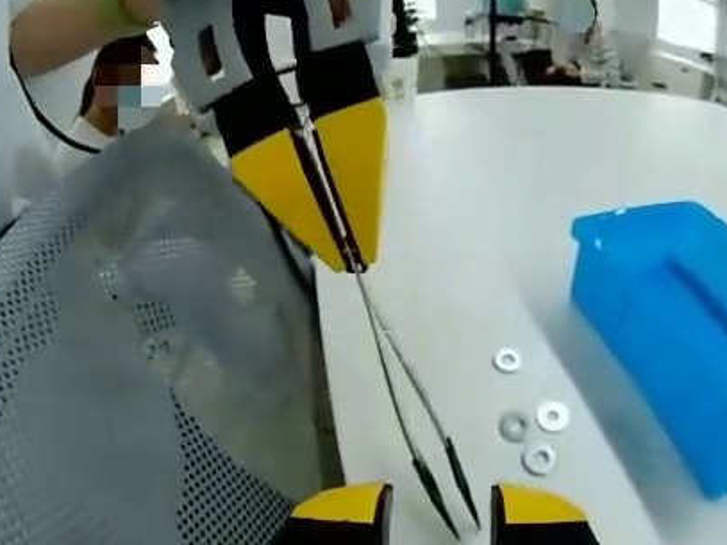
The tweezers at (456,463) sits 14.7 centimetres from the camera.
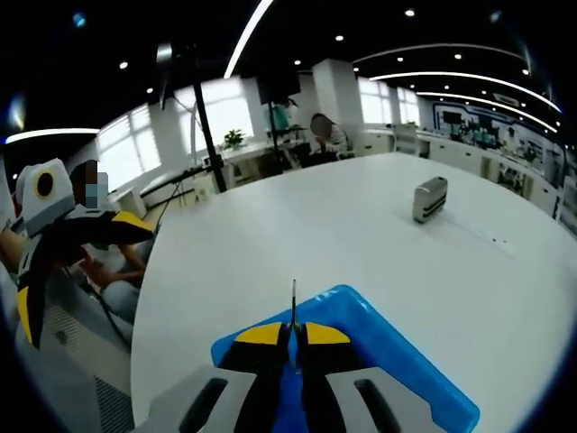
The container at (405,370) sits 8.9 centimetres from the camera.
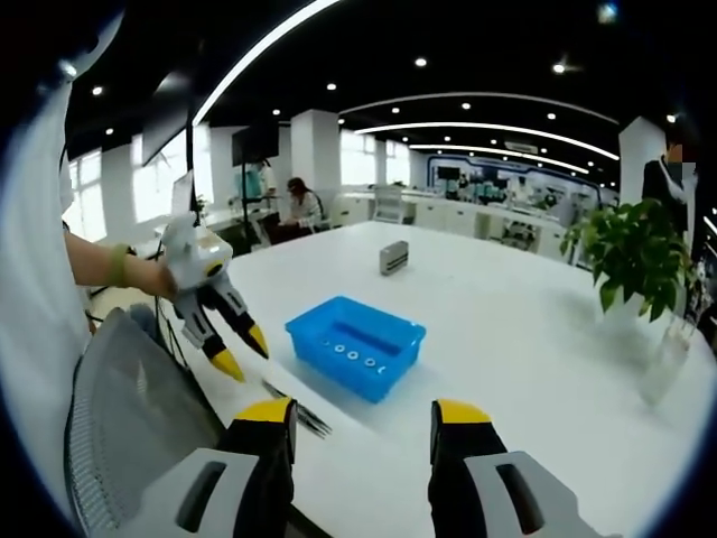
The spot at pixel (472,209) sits 238.9 centimetres from the camera.
